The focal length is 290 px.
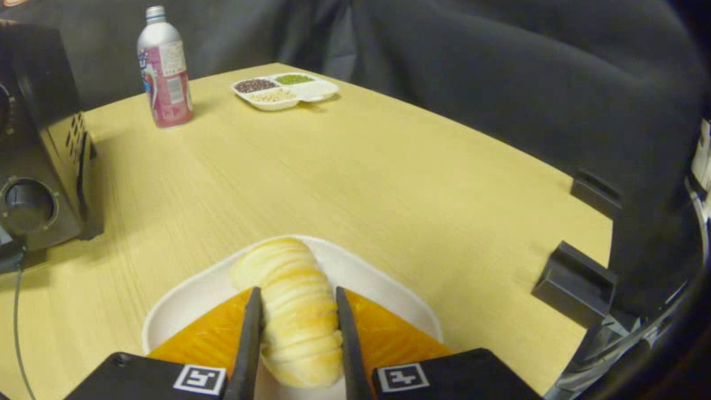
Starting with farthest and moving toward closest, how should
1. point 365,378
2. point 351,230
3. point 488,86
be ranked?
point 488,86 → point 351,230 → point 365,378

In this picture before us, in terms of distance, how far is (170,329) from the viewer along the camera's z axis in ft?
0.405

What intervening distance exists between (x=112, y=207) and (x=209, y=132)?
18.0cm

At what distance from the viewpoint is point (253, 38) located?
61.4 centimetres

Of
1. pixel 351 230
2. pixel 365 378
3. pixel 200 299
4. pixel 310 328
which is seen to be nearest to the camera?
pixel 365 378

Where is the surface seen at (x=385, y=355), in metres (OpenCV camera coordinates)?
(0.013, 0.061, 0.087)

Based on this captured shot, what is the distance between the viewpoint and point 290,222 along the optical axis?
22.3 cm

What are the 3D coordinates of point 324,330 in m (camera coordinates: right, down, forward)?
(-0.011, 0.064, 0.112)

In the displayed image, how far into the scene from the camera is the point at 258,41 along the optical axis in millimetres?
631

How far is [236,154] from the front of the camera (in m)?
0.298

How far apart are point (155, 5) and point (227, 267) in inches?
25.76

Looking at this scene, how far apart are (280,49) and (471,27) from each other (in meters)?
0.542

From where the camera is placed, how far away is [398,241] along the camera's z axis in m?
0.223

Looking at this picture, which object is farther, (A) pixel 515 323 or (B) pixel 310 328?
(A) pixel 515 323

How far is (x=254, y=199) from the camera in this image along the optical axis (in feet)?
0.789

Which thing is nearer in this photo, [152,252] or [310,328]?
[310,328]

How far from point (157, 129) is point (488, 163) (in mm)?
459

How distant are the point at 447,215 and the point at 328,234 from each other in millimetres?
109

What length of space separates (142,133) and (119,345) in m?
0.350

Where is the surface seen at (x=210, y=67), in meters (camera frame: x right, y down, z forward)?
(-0.355, -0.384, 0.598)

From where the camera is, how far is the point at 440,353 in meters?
0.087

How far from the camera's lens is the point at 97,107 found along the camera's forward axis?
17.04 inches
